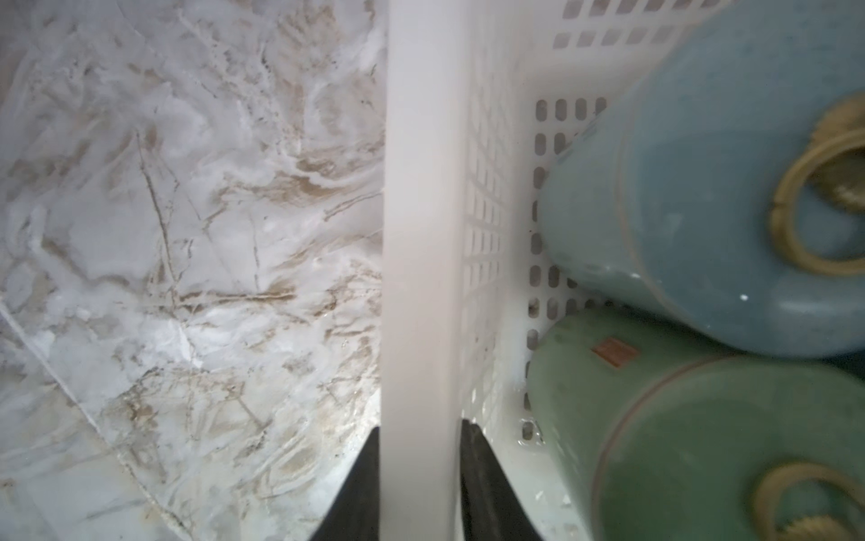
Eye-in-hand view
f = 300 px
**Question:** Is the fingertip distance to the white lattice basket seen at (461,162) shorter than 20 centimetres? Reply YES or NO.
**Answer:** YES

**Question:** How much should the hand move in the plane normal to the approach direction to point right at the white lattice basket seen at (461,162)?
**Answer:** 0.7 centimetres to the right / 7.8 centimetres up

